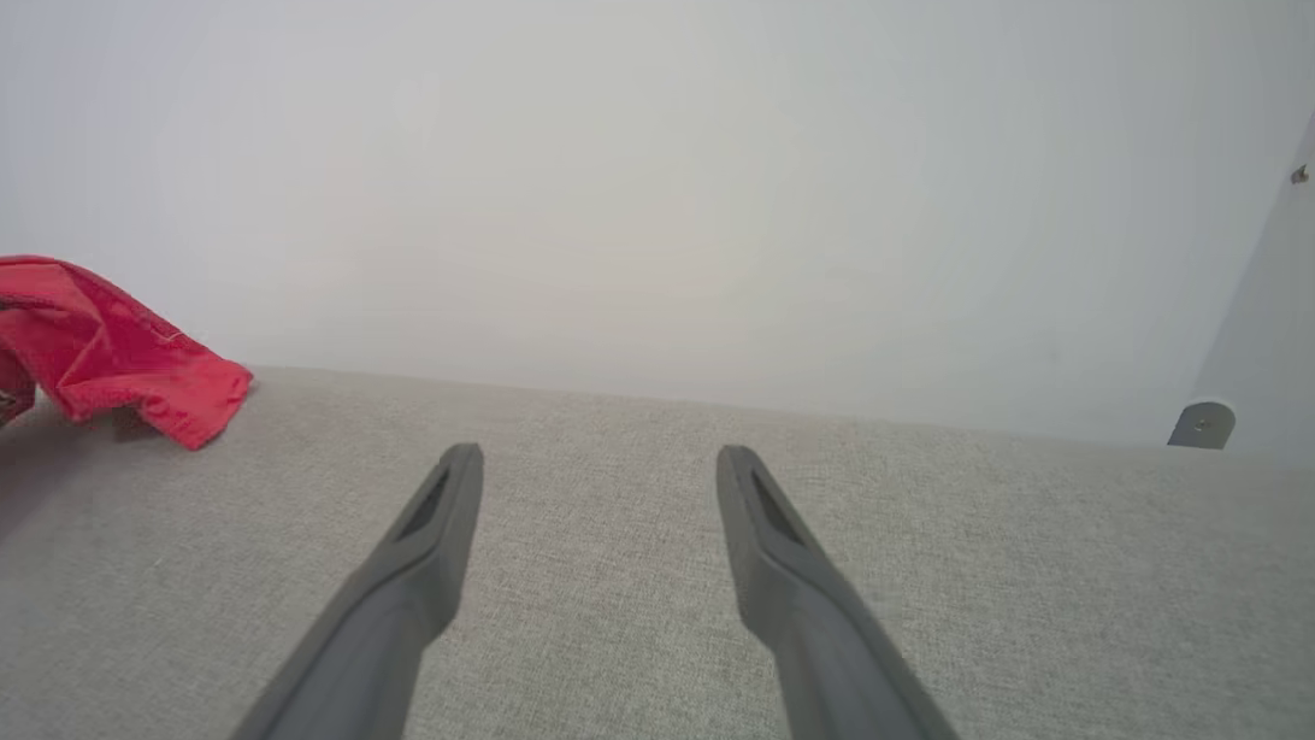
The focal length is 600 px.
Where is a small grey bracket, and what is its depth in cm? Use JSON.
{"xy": [1203, 421], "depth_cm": 41.7}
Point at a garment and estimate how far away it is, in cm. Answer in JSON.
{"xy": [101, 347], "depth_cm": 33.7}
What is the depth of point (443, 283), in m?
0.55
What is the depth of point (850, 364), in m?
0.47
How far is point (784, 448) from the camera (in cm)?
28.7
